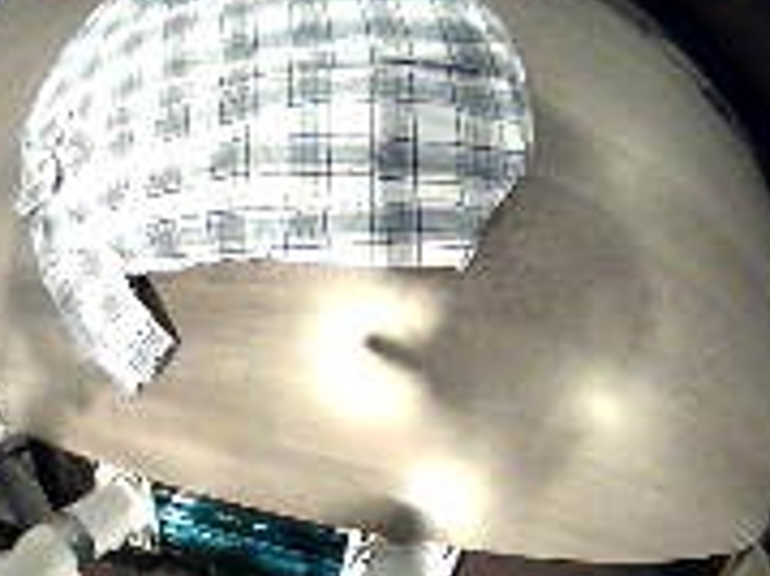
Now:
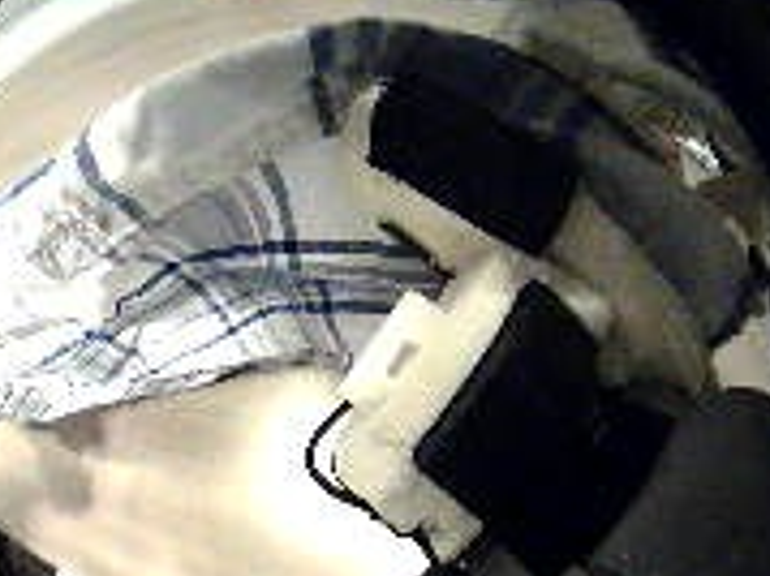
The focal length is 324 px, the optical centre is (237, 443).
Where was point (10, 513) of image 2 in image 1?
[44, 420]
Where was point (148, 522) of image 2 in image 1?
[165, 395]
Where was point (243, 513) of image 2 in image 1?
[248, 371]
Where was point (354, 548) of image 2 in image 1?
[357, 392]
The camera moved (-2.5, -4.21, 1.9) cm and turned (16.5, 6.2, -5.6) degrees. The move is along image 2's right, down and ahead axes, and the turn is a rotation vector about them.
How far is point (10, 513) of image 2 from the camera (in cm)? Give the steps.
In image 1: (44, 420)
Lens distortion: too large to triangulate
Depth by eye ≈ 41.1 cm
